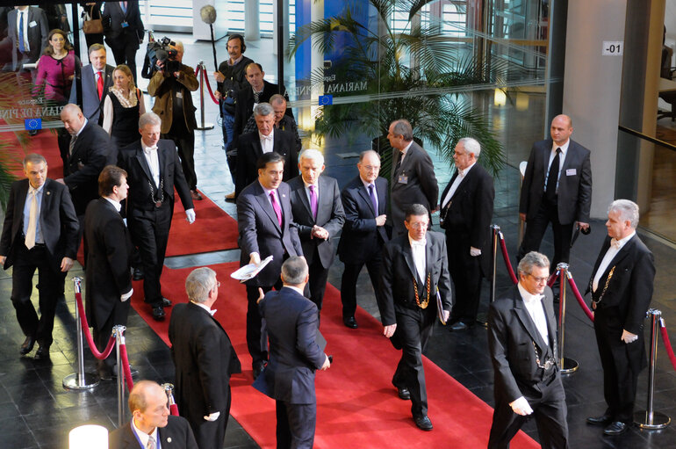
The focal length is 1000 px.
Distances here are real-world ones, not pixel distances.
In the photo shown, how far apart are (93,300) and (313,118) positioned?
434 centimetres

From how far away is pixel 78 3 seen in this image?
33.7 ft

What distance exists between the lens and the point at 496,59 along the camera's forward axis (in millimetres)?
11602

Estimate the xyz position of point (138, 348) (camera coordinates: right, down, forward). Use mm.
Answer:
(-1704, 1056, 8562)

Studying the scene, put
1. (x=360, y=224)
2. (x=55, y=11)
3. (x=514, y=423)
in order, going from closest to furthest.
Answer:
(x=514, y=423), (x=360, y=224), (x=55, y=11)

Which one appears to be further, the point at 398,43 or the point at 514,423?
the point at 398,43

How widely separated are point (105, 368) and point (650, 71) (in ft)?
23.8

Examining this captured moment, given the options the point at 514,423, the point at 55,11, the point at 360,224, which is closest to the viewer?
the point at 514,423

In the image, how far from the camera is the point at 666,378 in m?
8.07

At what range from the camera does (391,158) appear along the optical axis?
11367 millimetres

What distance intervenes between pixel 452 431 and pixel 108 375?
2808 millimetres

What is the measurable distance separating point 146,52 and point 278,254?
5066 mm

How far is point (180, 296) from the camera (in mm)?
9609

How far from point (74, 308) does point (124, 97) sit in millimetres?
2282

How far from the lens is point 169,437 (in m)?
5.27

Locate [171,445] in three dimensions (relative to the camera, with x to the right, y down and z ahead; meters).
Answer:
(-0.87, 1.16, 5.28)

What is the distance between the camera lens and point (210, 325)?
19.8 feet

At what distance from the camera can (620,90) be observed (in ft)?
38.6

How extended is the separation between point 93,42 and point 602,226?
6.19m

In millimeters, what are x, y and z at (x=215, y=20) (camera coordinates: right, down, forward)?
(-1653, -2749, 13547)

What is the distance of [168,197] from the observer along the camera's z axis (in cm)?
901

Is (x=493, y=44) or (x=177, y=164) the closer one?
(x=177, y=164)

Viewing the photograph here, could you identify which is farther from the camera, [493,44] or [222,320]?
[493,44]
